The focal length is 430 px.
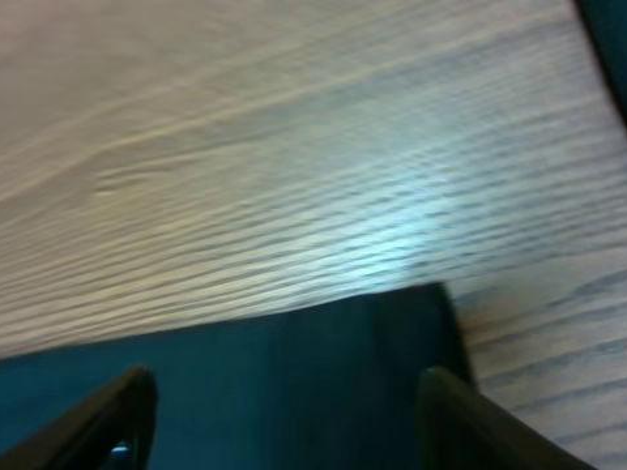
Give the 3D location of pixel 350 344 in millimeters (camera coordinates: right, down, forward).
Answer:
(14, 41, 159)

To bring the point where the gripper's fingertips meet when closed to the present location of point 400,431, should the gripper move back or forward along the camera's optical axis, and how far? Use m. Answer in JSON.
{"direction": "forward", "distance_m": 0.057}

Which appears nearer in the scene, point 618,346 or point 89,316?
point 618,346

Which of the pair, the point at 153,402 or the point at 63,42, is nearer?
the point at 153,402

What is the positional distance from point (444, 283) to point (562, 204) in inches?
1.83

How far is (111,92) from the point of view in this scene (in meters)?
0.20

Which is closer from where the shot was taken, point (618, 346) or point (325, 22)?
point (618, 346)

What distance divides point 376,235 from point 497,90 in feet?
0.22

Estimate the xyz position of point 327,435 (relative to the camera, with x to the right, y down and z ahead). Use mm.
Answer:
(5, 74, 158)

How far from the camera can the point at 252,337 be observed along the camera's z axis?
0.17m

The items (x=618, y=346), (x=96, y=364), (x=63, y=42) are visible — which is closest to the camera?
(x=618, y=346)

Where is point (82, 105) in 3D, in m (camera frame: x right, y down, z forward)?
(-0.117, -0.066, 0.206)

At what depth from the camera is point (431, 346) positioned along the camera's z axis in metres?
0.15

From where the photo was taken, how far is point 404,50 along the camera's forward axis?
16.7 cm

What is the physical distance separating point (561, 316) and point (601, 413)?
0.03m

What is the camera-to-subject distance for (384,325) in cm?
15.7

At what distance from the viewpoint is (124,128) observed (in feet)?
0.65

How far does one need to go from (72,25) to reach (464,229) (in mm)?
220

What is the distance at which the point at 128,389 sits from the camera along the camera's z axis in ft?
0.26

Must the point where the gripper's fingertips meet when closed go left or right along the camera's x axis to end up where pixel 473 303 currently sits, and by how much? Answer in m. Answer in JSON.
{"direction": "right", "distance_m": 0.062}

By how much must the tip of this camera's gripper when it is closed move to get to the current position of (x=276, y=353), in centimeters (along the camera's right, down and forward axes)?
(-0.8, 1.2, 7.2)

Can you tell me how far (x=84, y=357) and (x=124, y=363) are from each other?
0.02 meters

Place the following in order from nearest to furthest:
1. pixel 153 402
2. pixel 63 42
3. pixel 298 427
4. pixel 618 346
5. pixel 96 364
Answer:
pixel 153 402 < pixel 618 346 < pixel 298 427 < pixel 96 364 < pixel 63 42

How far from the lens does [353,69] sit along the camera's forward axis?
6.73 inches

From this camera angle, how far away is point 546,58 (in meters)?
0.15

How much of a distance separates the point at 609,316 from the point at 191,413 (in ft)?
0.51

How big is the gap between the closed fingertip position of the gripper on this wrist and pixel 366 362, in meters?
0.07
